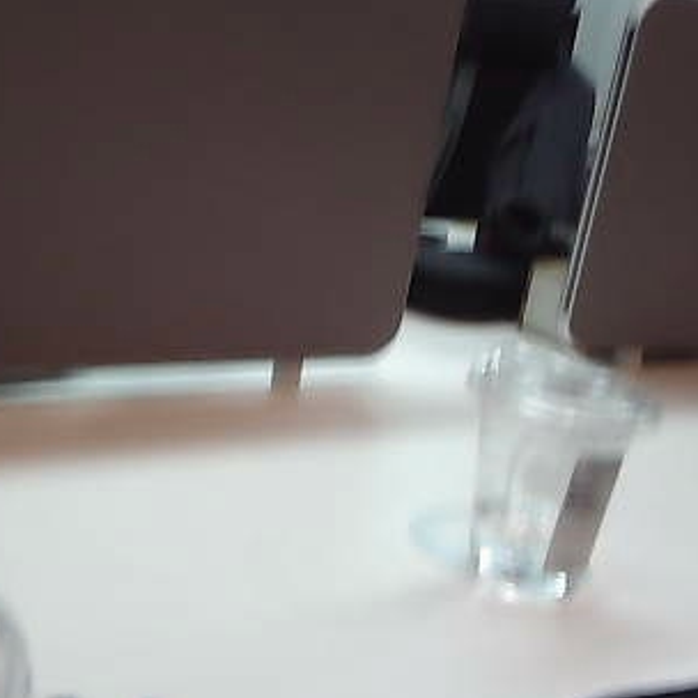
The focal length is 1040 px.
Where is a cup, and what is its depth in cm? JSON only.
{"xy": [559, 416], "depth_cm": 52.4}
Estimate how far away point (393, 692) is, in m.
0.47
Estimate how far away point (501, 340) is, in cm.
111.8
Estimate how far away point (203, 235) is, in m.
0.77
